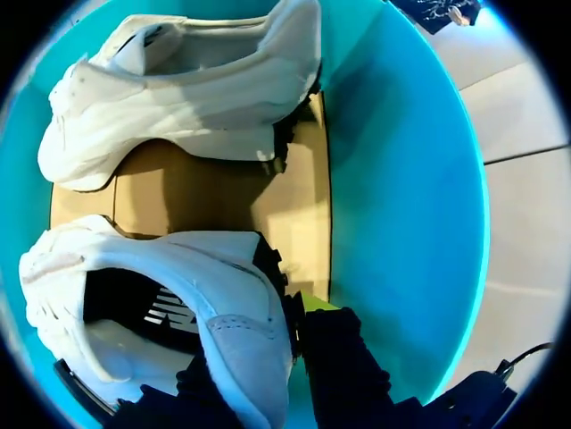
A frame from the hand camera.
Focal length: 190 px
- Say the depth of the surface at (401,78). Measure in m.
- 0.071 m
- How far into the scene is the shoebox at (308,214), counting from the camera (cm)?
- 16.6 cm
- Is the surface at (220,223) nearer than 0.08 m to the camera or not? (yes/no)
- No
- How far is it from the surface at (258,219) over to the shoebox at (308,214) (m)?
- 0.044 m
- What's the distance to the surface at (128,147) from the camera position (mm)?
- 119 mm
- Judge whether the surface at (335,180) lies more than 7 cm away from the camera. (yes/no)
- Yes
